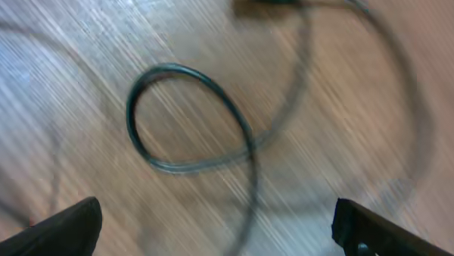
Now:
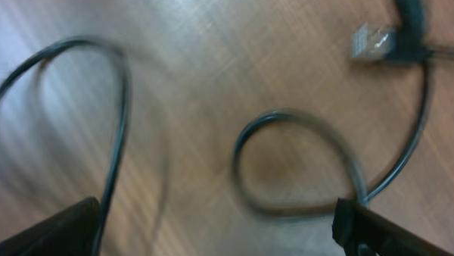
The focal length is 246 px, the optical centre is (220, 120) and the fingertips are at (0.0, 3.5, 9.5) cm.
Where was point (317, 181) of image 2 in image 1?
[210, 133]
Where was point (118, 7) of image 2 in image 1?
out of view
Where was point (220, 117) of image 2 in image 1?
[108, 84]
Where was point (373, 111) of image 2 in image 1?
[258, 59]
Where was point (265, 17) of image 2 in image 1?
out of view
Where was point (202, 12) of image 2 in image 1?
out of view
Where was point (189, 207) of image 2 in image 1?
[90, 167]
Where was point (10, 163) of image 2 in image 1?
out of view
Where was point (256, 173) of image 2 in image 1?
[152, 130]
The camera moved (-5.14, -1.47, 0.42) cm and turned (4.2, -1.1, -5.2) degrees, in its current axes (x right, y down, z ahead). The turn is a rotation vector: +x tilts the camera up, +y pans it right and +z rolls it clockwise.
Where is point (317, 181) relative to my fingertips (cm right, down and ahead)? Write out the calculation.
Match in image 1: (210, 133)
Lens distortion: small
Without the rotation = (210, 133) rotated by (-4.2, 1.1, 5.2) degrees = (213, 150)
Shift in x = 213 - 317 = -104 px
Pixels from centre = 213 - 220 = -7 px
Depth = (focal length × move right - pixels from centre × move ahead) / shift = (246 × (-5.14) - (-7) × 0.42) / (-104) = (-1264.44 - (-2.94)) / (-104) = -1261.5 / (-104) = 12.1 cm
Right of the camera = (x - centre x) × depth / focal length = (317 - 220) × 12.1 / 246 = 4.8 cm
Down from the camera = (y - centre y) × depth / focal length = (181 - 120) × 12.1 / 246 = 3.0 cm
From the fingertips = (right, down, depth) - fingertips = (4.8, 3.0, 12.1) - (0.0, 3.5, 9.5) = (4.8, -0.5, 2.6) cm
If I closed now, would that point be between the fingertips? no
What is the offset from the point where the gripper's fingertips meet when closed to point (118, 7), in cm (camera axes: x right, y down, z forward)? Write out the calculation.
Match in image 1: out of view, so can't triangulate
Depth ≈ 11.7 cm
Right of the camera = (x - centre x) × depth / focal length = (118 - 220) × 11.7 / 246 = -4.9 cm
Down from the camera = (y - centre y) × depth / focal length = (7 - 120) × 11.7 / 246 = -5.4 cm
From the fingertips = (right, down, depth) - fingertips = (-4.9, -5.4, 11.7) - (0.0, 3.5, 9.5) = (-4.9, -8.9, 2.2) cm
If I closed now, would that point be between the fingertips? no
